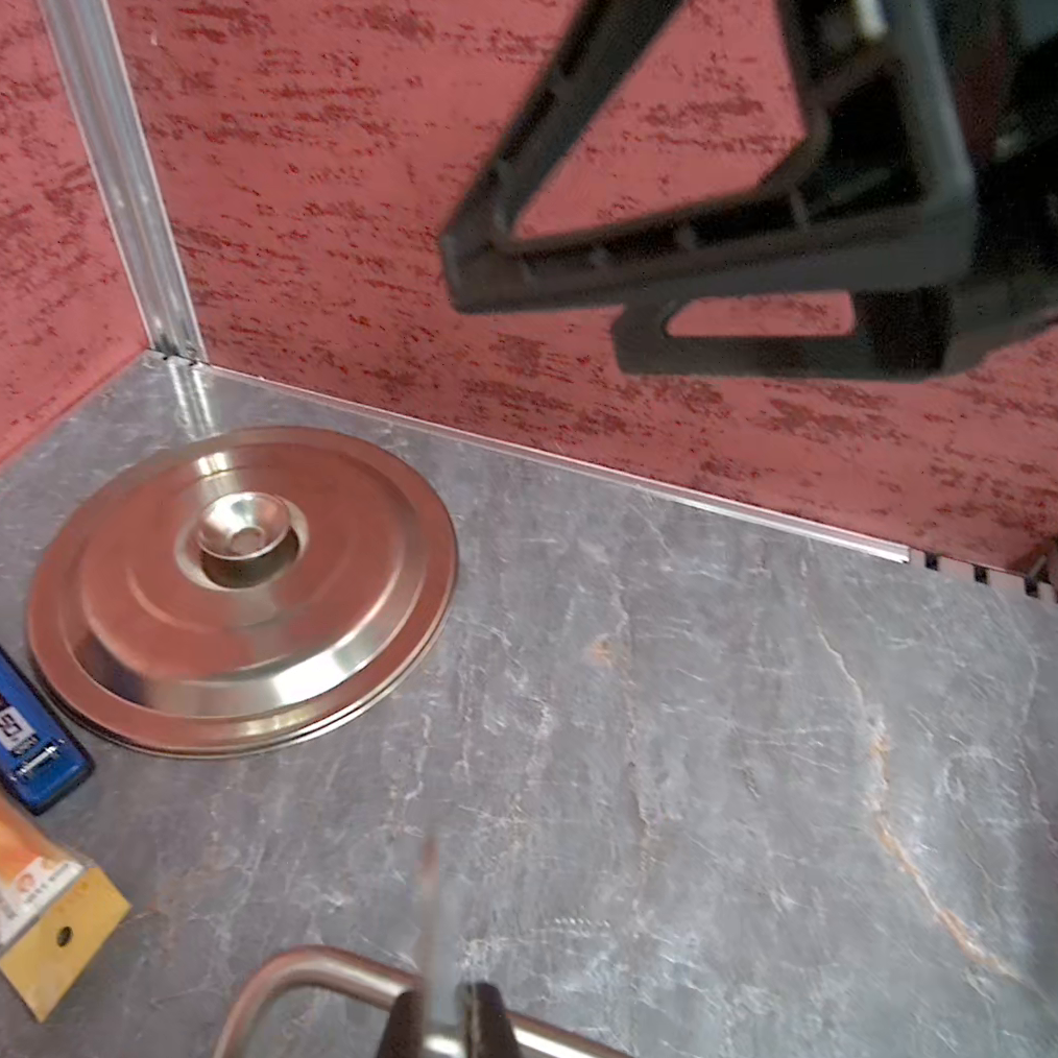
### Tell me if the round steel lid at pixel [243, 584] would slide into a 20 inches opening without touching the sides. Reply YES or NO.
YES.

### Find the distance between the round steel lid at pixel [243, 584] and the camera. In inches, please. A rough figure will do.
16 inches.

